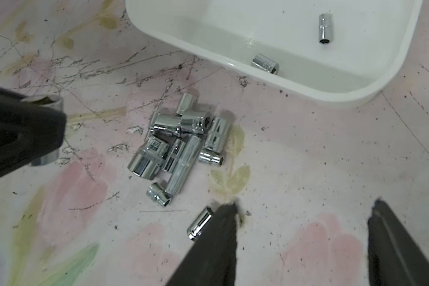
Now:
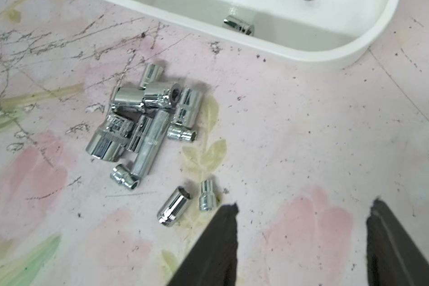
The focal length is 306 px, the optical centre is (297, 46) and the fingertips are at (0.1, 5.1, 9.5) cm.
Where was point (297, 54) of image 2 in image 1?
[316, 93]
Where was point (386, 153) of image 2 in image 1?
[394, 187]
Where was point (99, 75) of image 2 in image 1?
[140, 100]
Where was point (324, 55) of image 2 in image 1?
[340, 95]
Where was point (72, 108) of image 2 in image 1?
[114, 128]
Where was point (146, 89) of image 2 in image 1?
[182, 116]
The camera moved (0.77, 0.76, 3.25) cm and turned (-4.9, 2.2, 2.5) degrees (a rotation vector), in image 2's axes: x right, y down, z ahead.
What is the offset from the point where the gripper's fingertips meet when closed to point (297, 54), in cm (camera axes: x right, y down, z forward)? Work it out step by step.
In image 1: (316, 93)
Lens distortion: small, but non-square pixels can throw off triangulation
Depth ≈ 17.2 cm
Right of the camera = (x - centre x) · depth / focal length = (297 - 297) · 17.2 / 306 = 0.0 cm
Down from the camera = (y - centre y) · depth / focal length = (54 - 46) · 17.2 / 306 = 0.4 cm
Offset = (right, down, depth) - fingertips = (0.0, 0.4, 17.2) - (0.1, 5.1, 9.5) = (-0.1, -4.7, 7.7) cm
Between the fingers? no
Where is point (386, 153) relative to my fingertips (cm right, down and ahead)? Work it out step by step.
In image 1: (394, 187)
Lens distortion: small
Without the rotation = (394, 187) rotated by (4.9, -2.2, -2.5) degrees = (383, 151)
Disparity in x = 383 - 386 = -3 px, too small to triangulate
Depth ≈ 21.0 cm
Right of the camera ≈ 6.2 cm
Down from the camera ≈ 6.9 cm
Offset = (right, down, depth) - fingertips = (6.2, 6.9, 21.0) - (0.1, 5.1, 9.5) = (6.1, 1.8, 11.5) cm
Between the fingers? no
